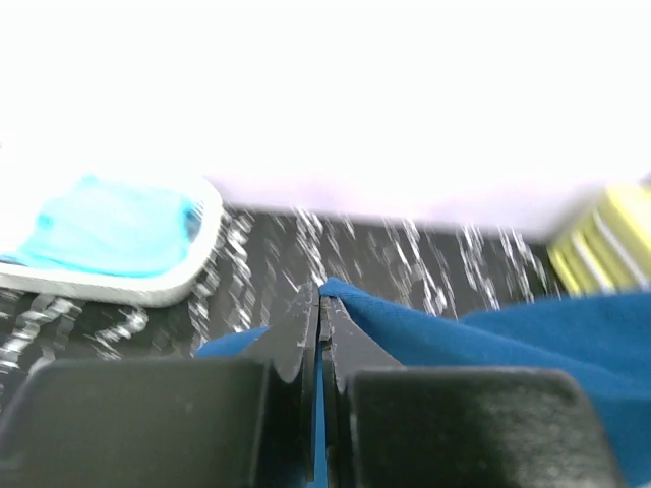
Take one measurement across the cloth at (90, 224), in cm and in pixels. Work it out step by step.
Physical size ≈ 23.1 cm
Edges: (37, 220), (187, 233)
Size in pixels = √((187 − 37)² + (233 − 220)²) = 151 px
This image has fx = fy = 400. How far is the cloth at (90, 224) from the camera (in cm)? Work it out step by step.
Distance = focal length × physical size ÷ size in pixels = 400 × 23.1 ÷ 151 = 61.2 cm
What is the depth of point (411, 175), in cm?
73.2
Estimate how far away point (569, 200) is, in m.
0.807
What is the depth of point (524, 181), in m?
0.760
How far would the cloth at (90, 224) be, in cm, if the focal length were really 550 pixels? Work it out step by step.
Distance = focal length × physical size ÷ size in pixels = 550 × 23.1 ÷ 151 = 84.1 cm
